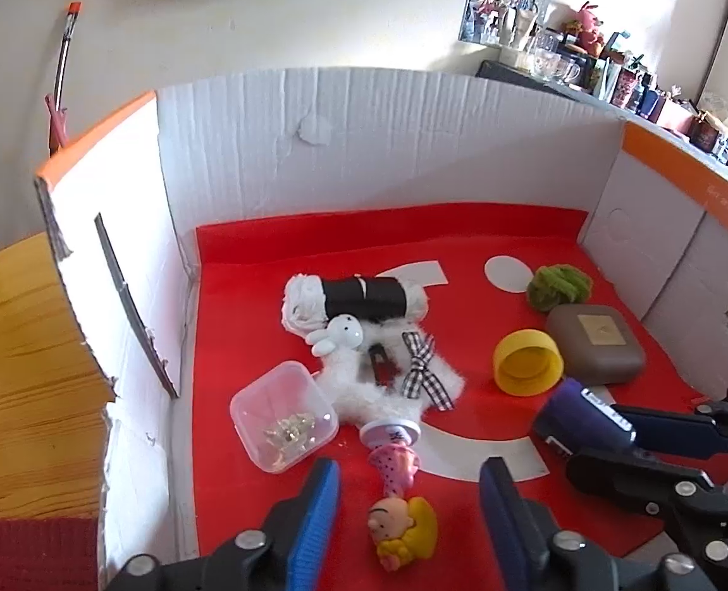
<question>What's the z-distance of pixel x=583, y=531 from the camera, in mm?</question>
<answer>About 107 millimetres.</answer>
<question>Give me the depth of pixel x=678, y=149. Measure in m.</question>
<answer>0.162 metres.</answer>
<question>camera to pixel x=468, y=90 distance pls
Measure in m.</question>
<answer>About 0.188 metres from the camera.</answer>
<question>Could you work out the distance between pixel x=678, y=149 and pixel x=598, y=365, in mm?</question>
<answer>The distance is about 146 millimetres.</answer>
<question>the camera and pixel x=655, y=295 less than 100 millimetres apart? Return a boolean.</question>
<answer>false</answer>
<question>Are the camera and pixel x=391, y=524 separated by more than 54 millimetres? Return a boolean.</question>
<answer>true</answer>
